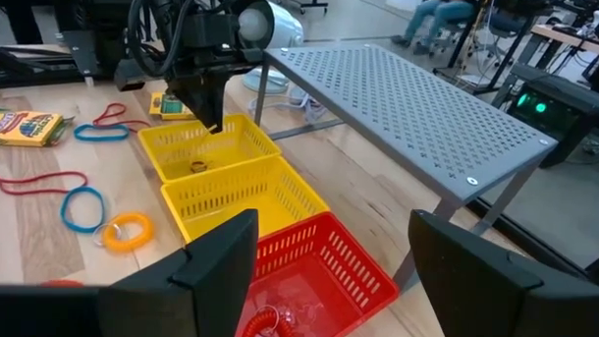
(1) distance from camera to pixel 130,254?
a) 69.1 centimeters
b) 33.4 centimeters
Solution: b
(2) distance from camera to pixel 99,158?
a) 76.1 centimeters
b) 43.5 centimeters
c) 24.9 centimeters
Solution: b
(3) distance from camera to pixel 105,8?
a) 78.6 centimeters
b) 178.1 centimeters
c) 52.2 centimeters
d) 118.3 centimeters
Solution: c
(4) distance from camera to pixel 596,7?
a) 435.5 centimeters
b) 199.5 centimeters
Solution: b
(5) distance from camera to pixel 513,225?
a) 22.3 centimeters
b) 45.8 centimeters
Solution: b
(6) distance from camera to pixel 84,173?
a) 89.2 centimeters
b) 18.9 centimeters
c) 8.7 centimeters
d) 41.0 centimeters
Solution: d
